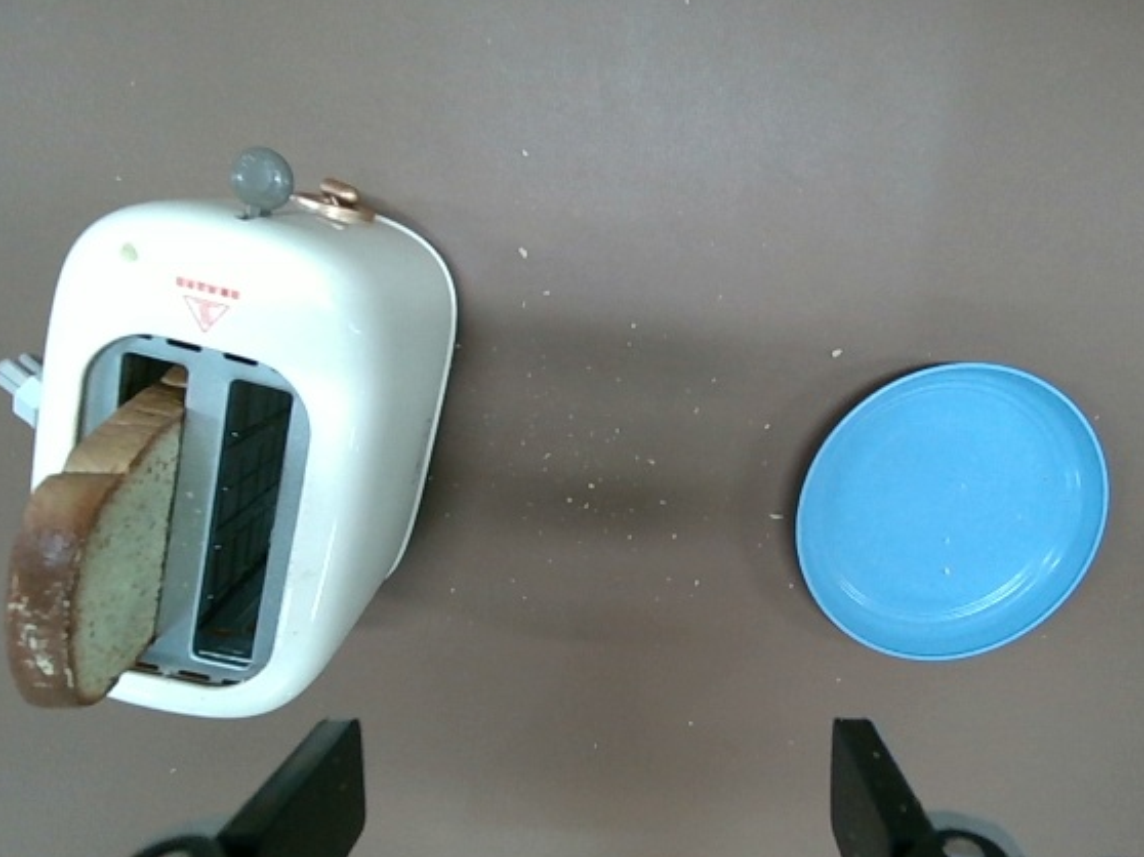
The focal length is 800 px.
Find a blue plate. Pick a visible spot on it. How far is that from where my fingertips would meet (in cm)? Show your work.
Where the fingertips would meet: at (600, 736), depth ≈ 16.4 cm
Blue plate: at (952, 511), depth ≈ 51.3 cm
Ahead = object depth − fingertip depth = 51.3 − 16.4 = 34.9 cm
Right of the fingertips ≈ 20.5 cm
Down from the fingertips ≈ -1.3 cm
Straight-line distance = √(ahead² + right² + down²) = √(34.9² + 20.5² + (-1.3)²) = 40.5 cm
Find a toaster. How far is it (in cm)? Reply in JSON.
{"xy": [244, 476], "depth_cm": 36.1}
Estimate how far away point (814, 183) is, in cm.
45.9
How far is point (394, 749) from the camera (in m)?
0.548
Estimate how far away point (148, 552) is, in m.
0.314
